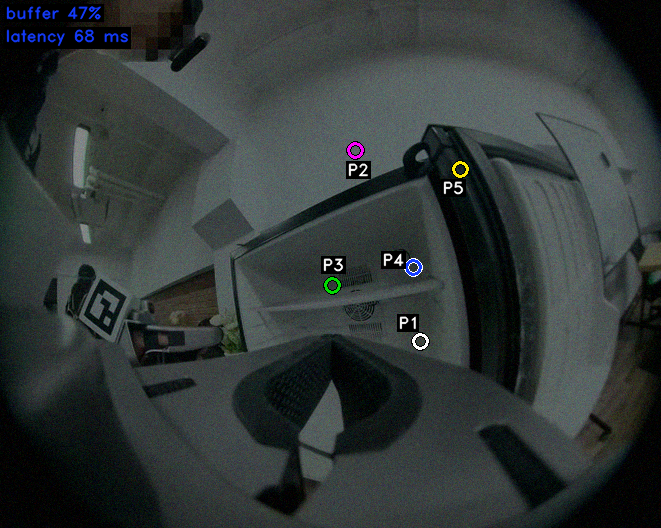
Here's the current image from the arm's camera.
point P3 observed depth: 413 mm
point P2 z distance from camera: 627 mm
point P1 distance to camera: 296 mm
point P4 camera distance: 312 mm
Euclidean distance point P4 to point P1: 168 mm
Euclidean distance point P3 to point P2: 628 mm
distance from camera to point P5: 83 mm
